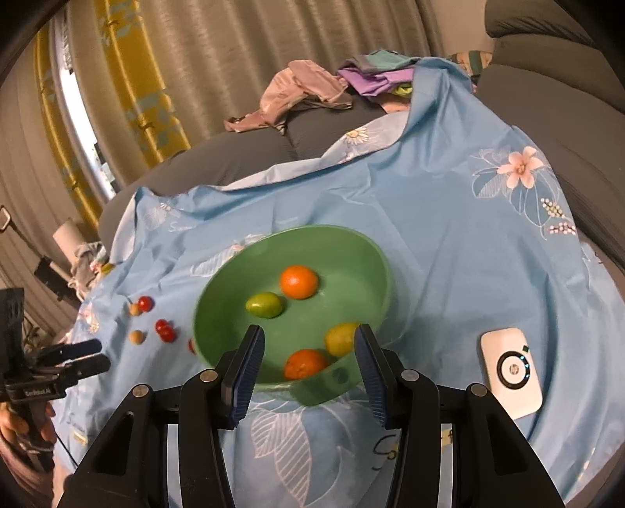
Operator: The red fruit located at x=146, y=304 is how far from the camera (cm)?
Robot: roughly 39.4 centimeters
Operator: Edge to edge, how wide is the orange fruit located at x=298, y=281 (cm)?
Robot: roughly 4.8 centimeters
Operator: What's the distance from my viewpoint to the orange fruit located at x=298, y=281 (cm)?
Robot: roughly 29.7 centimeters
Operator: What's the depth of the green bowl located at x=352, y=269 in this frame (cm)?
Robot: roughly 29.8 centimeters
